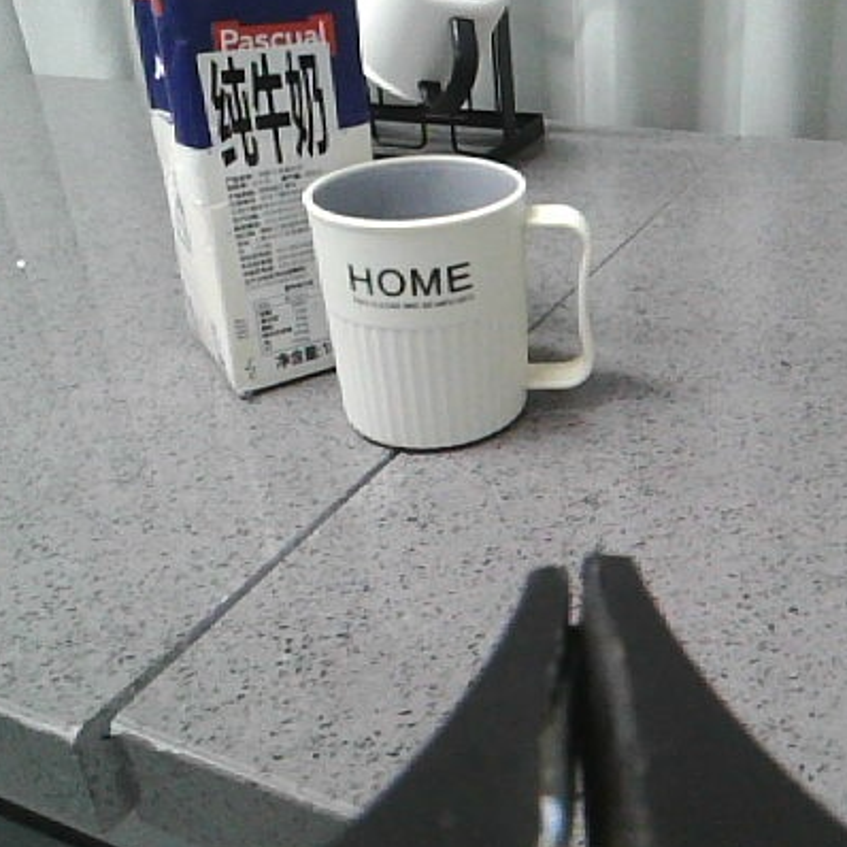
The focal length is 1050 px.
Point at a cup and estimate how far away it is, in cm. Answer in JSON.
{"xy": [418, 237], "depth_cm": 36.2}
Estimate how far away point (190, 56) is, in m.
0.387
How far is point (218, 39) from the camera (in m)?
0.389
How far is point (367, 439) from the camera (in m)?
0.418
